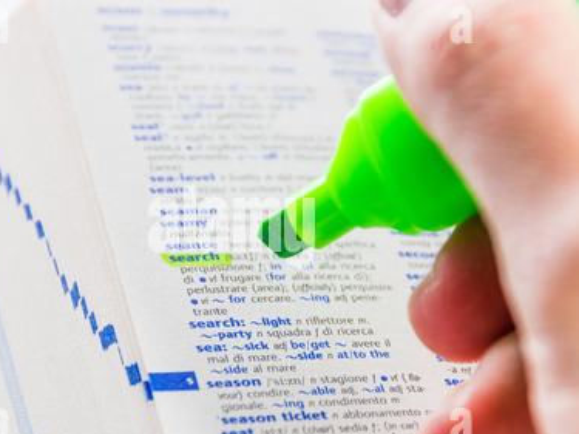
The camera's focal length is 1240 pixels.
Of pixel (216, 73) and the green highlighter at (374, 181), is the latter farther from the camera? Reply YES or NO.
NO.
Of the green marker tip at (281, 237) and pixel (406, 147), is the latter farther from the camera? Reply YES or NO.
NO.
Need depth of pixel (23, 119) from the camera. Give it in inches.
8.7 inches.
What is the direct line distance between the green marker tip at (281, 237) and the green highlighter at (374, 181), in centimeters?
2.7 centimeters.
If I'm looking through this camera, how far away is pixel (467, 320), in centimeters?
17.1 centimeters.
